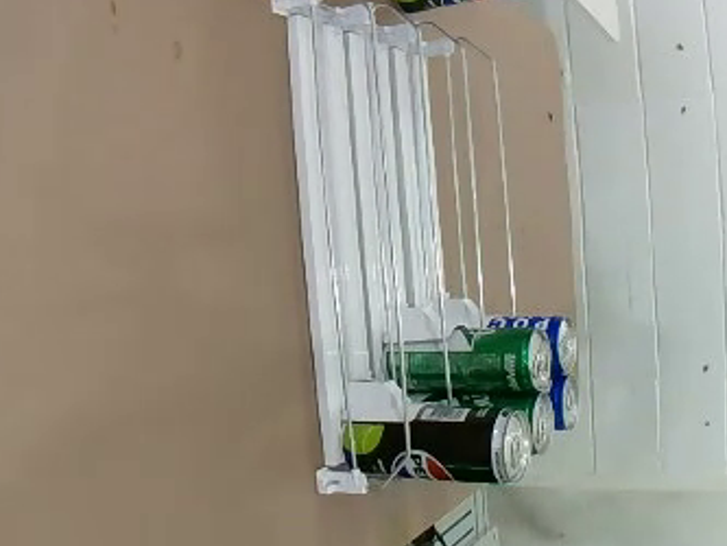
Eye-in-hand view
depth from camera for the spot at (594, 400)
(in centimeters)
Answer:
About 213.5cm.
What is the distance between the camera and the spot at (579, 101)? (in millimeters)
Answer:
About 2119mm.
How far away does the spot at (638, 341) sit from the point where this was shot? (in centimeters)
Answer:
About 205.3cm.
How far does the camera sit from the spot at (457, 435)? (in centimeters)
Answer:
About 54.1cm.
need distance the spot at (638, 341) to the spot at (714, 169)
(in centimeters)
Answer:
About 51.5cm.
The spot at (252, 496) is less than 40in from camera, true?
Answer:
Yep.
